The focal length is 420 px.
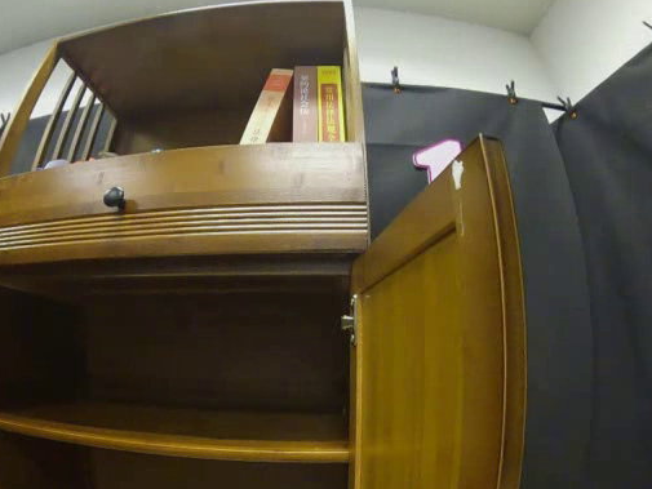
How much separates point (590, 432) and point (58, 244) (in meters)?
1.219

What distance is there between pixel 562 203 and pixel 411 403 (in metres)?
1.061

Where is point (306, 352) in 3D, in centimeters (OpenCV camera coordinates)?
(-3.6, 23.4, 76.1)

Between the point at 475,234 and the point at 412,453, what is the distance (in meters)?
0.165

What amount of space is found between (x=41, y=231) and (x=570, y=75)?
7.583 feet

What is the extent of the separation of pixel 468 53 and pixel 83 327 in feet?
7.305

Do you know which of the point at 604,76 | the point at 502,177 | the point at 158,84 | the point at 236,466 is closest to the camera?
the point at 502,177

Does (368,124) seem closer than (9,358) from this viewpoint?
No

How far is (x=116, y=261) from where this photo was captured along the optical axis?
1.444 feet

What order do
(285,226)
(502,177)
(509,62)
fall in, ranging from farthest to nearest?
(509,62)
(285,226)
(502,177)

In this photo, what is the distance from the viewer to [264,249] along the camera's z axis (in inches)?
17.07

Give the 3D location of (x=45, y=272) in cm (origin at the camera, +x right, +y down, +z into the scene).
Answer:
(-36.7, 2.6, 45.4)

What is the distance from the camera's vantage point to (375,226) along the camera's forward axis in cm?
104.5

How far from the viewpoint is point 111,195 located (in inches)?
17.21

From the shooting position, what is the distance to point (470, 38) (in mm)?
2004

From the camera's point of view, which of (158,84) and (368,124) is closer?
(158,84)

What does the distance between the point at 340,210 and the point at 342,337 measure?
40.1cm

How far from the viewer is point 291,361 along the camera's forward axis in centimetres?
75.5

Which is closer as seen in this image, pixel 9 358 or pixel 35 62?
pixel 9 358

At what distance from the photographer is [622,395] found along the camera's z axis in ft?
2.496

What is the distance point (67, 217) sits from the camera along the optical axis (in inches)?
17.77

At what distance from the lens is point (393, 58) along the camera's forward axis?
1.895m

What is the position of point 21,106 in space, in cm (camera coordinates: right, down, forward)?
(-53.1, -31.6, 55.9)
